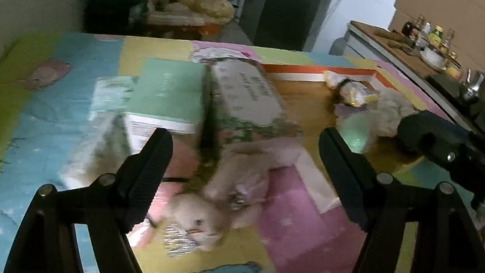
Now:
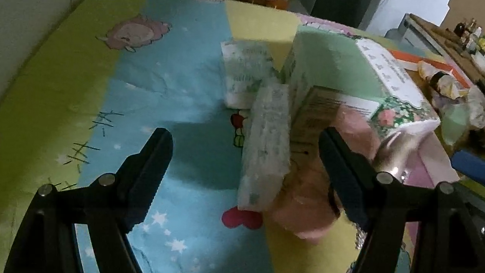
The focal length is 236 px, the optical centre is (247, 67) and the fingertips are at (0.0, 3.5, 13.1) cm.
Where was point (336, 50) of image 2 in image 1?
[172, 77]
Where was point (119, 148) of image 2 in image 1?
[20, 162]
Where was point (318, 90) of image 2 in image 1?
[133, 116]
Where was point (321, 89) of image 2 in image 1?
[136, 115]
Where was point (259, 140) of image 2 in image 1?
[72, 153]
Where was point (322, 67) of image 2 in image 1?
[145, 95]
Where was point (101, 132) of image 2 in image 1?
[12, 151]
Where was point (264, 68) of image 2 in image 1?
[120, 98]
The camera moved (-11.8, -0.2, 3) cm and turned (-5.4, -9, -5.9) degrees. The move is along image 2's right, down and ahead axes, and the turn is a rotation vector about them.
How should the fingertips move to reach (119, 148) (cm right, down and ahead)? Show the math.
Match in image 1: (20, 162)
Lens distortion: too large to triangulate
Depth by eye ≈ 15.1 cm
Right of the camera ≈ -9.6 cm
Down from the camera ≈ 6.0 cm
From the fingertips = (right, down, depth) - fingertips = (-9.6, 6.0, 15.1) - (0.0, 3.5, 13.1) = (-9.6, 2.5, 2.0) cm
Would closing now pinch that exact spot? no
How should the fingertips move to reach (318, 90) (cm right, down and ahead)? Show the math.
Match in image 1: (133, 116)
Lens distortion: too large to triangulate
Depth by eye ≈ 15.6 cm
Right of the camera = (x - centre x) · depth / focal length = (318 - 247) · 15.6 / 236 = 4.7 cm
Down from the camera = (y - centre y) · depth / focal length = (90 - 67) · 15.6 / 236 = 1.5 cm
From the fingertips = (right, down, depth) - fingertips = (4.7, 1.5, 15.6) - (0.0, 3.5, 13.1) = (4.7, -2.0, 2.5) cm
Would closing now pinch that exact spot? no
